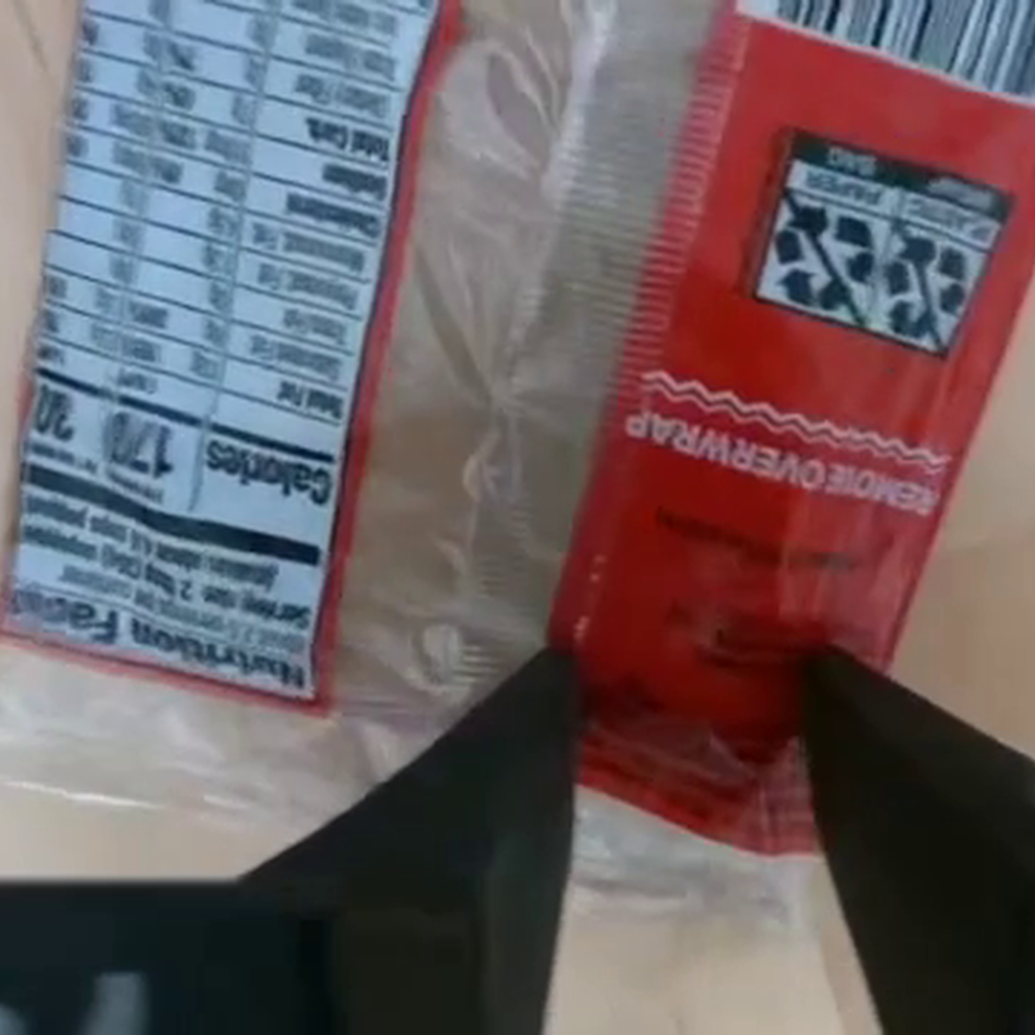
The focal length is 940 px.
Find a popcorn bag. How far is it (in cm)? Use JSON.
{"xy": [539, 274], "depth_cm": 10.2}
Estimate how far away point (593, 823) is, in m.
0.115
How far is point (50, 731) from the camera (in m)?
0.117
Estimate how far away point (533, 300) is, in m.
0.102
